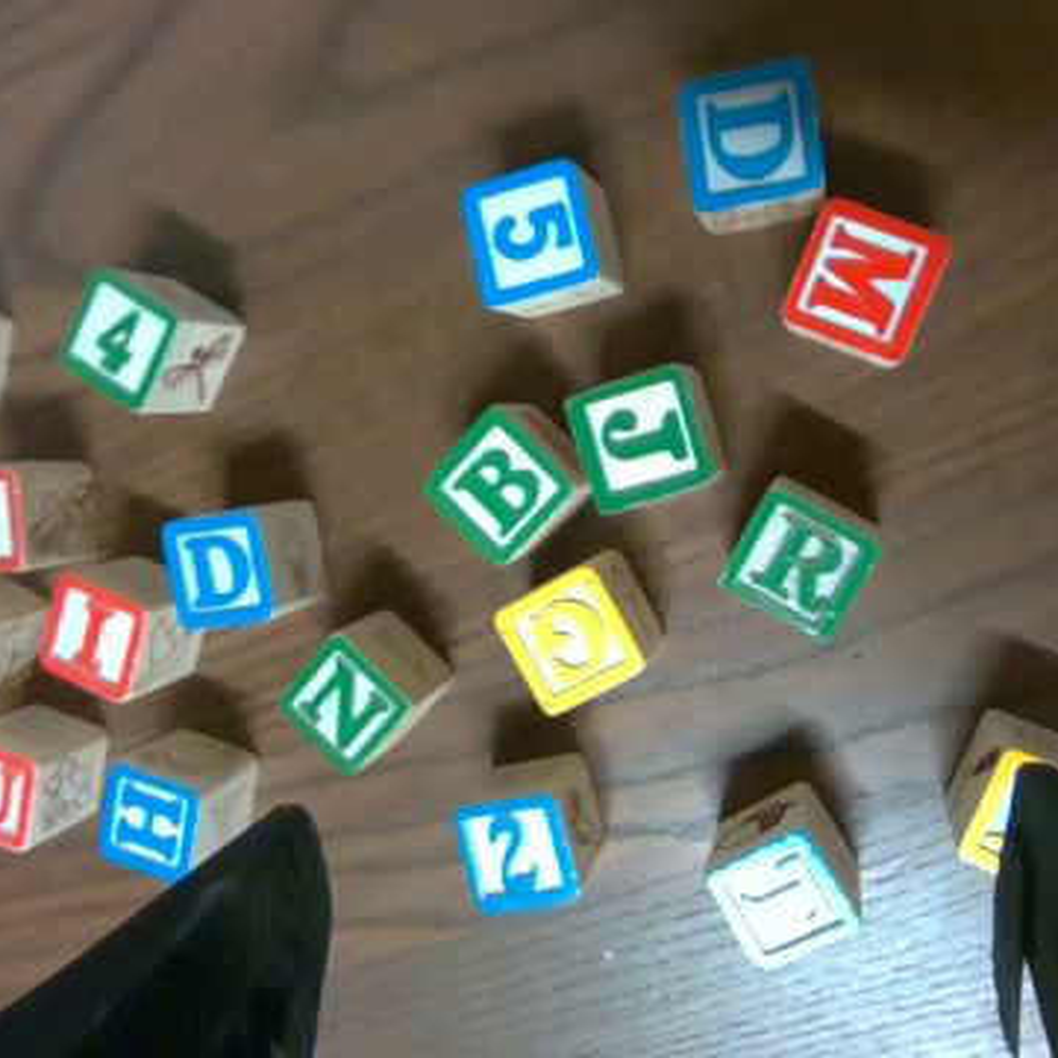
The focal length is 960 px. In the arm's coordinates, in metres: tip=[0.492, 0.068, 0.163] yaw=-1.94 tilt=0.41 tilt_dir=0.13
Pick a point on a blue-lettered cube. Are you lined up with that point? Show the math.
Blue-lettered cube: at (747, 107)
Where the gripper would land: (768, 613)
Gap right in the image ≈ -0.004 m
Gap up in the image ≈ 0.122 m
Image right, in the arm's axes = (cos(yaw), sin(yaw)) = (cos(-1.94), sin(-1.94)) = (-0.361, -0.933)
Image up, in the arm's axes = (-sin(yaw), cos(yaw)) = (0.933, -0.361)
Move = gap right × image right + gap up × image up = -0.004 × (-0.361, -0.933) + 0.122 × (0.933, -0.361) = (0.115, -0.040) m
New position = tip + move = (0.492, 0.068) + (0.115, -0.040) = (0.607, 0.028) m
Distance to move = √(0.115² + (-0.040)²) = 0.122 m
Lined up (within 0.02 m)? 0.122 ≥ 0.02, so no
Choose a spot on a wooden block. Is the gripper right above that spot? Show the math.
Wooden block: at (121, 645)
Where the gripper would land: (768, 613)
Gap right in the image ≈ -0.178 m
Gap up in the image ≈ -0.012 m
Image right, in the arm's axes = (cos(yaw), sin(yaw)) = (cos(-1.94), sin(-1.94)) = (-0.361, -0.933)
Image up, in the arm's axes = (-sin(yaw), cos(yaw)) = (0.933, -0.361)
Move = gap right × image right + gap up × image up = -0.178 × (-0.361, -0.933) + (-0.012) × (0.933, -0.361) = (0.053, 0.170) m
New position = tip + move = (0.492, 0.068) + (0.053, 0.170) = (0.545, 0.238) m
Distance to move = √(0.053² + 0.170²) = 0.178 m
Lined up (within 0.02 m)? 0.178 ≥ 0.02, so no
